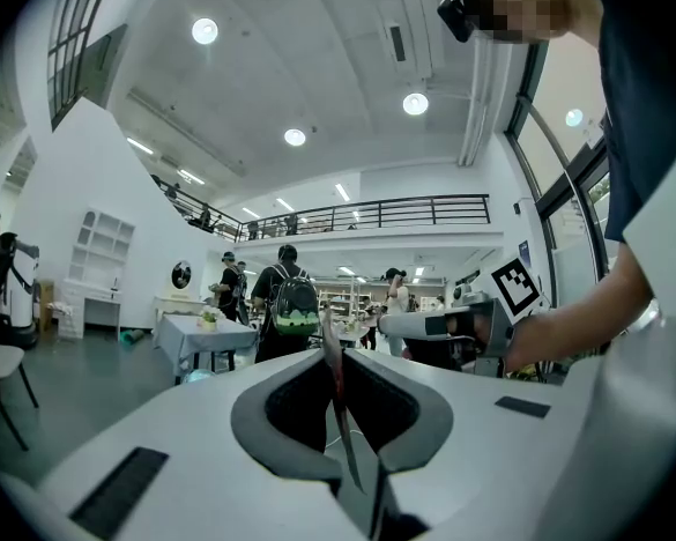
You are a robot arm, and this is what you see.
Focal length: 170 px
Input: Please tell me the depth of the spot at 459,150 as seen from the camera. Tell me briefly.
Output: Close to 13.5ft.
Input: The spot at 283,186 nearer to the lens than the spot at 414,184? Answer yes or no.
Output: no
Input: What is the depth value of the spot at 324,282? Answer in a sentence.
Output: The camera is 24.3ft from the spot at 324,282.
Input: Depth-wise, which is further back, the spot at 195,234 or the spot at 222,328? Answer in a sentence.
Output: I think the spot at 195,234.
Input: Calculate the distance from the spot at 283,186 to the spot at 222,328. Tell me briefly.
Output: Roughly 20.5ft in a straight line.
Input: Find the depth of the spot at 252,128. Answer in a sentence.
Output: The camera is 14.4ft from the spot at 252,128.
